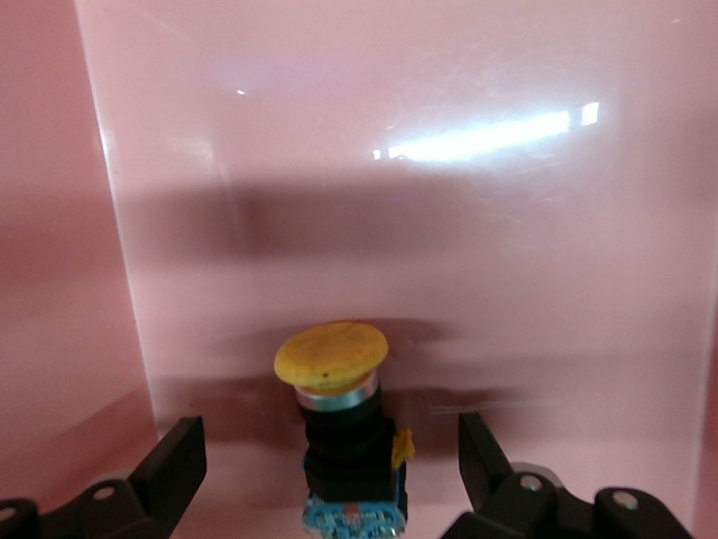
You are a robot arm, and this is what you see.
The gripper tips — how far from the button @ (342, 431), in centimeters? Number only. 1.6
